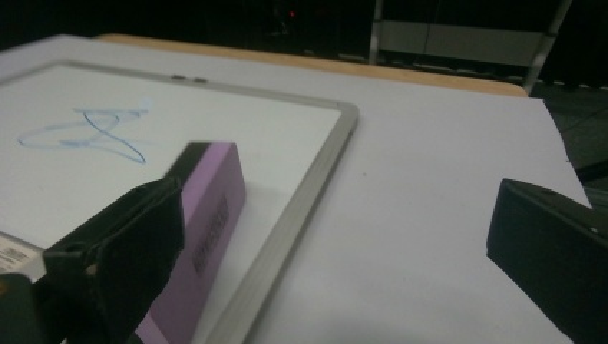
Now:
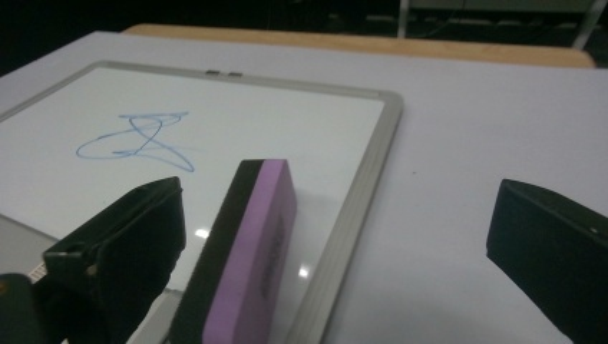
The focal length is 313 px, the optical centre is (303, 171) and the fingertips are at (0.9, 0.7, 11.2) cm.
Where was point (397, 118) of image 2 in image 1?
[352, 126]
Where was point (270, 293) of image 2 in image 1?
[206, 267]
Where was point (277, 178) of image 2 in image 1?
[222, 158]
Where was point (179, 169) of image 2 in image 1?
[131, 161]
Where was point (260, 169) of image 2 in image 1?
[206, 151]
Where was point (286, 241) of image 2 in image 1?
[230, 224]
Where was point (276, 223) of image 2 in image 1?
[218, 202]
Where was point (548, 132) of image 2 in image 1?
[490, 145]
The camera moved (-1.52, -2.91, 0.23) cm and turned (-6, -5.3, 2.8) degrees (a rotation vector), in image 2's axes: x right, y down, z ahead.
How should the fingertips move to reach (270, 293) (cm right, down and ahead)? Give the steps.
In image 1: (206, 267)
Lens distortion: small
With the camera's turn undone = (206, 267) rotated by (6, 5.3, -2.8) degrees = (243, 234)
Disparity in y = 234 - 293 = -59 px
Pixels from centre = 234 - 171 = 63 px
Depth = (focal length * move down - pixels from centre * move ahead) / disparity = (313 * (-2.91) - 63 * 0.23) / (-59) = (-910.83 - 14.49) / (-59) = -925.32 / (-59) = 15.7 cm
Right of the camera = (x - centre x) * depth / focal length = (270 - 303) * 15.7 / 313 = -1.7 cm
Down from the camera = (y - centre y) * depth / focal length = (293 - 171) * 15.7 / 313 = 6.1 cm
Offset = (right, down, depth) - fingertips = (-1.7, 6.1, 15.7) - (0.9, 0.7, 11.2) = (-2.6, 5.4, 4.5) cm
Between the fingers? no
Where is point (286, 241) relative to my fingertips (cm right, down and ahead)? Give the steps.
In image 1: (230, 224)
Lens distortion: small
With the camera's turn undone = (230, 224) rotated by (6, 5.3, -2.8) degrees = (262, 193)
Disparity in y = 193 - 241 = -48 px
Pixels from centre = 193 - 171 = 22 px
Depth = (focal length * move down - pixels from centre * move ahead) / disparity = (313 * (-2.91) - 22 * 0.23) / (-48) = (-910.83 - 5.06) / (-48) = -915.89 / (-48) = 19.1 cm
Right of the camera = (x - centre x) * depth / focal length = (286 - 303) * 19.1 / 313 = -1.0 cm
Down from the camera = (y - centre y) * depth / focal length = (241 - 171) * 19.1 / 313 = 4.3 cm
Offset = (right, down, depth) - fingertips = (-1.0, 4.3, 19.1) - (0.9, 0.7, 11.2) = (-1.9, 3.6, 7.9) cm
Between the fingers? no
